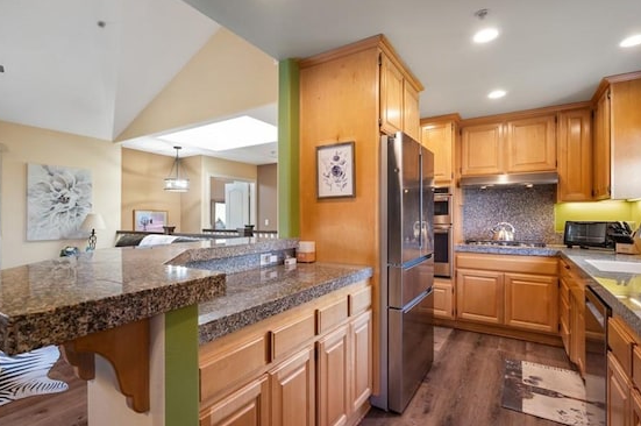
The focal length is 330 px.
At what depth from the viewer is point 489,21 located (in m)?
1.98

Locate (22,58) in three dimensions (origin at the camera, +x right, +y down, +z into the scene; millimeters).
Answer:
(-3387, -1751, 3549)

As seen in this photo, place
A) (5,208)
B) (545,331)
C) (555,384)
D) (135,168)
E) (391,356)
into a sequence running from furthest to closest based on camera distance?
(135,168) > (5,208) > (545,331) > (555,384) > (391,356)

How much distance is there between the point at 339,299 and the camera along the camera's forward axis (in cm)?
181

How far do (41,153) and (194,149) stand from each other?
96.2 inches

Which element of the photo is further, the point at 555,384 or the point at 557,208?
the point at 557,208

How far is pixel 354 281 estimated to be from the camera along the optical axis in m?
1.97

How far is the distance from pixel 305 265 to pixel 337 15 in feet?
5.01

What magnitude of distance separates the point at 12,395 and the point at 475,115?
4781mm

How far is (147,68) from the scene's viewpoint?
172 inches

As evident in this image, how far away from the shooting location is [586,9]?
1.90 meters

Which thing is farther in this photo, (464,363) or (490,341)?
(490,341)

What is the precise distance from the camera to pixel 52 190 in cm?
455

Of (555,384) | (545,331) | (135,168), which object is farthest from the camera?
(135,168)

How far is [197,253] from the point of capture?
1.57 metres

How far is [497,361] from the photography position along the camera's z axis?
2.96 m

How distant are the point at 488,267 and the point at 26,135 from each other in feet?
19.9

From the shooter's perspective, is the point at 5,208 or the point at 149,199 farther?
the point at 149,199

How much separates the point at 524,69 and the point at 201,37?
12.3ft

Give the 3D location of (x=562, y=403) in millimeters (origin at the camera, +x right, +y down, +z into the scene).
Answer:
(1595, 1259, 2318)

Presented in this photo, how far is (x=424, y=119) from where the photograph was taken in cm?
387

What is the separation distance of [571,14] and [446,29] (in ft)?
2.15

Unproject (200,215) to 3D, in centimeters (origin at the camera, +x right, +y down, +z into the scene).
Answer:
(-255, 6, 688)
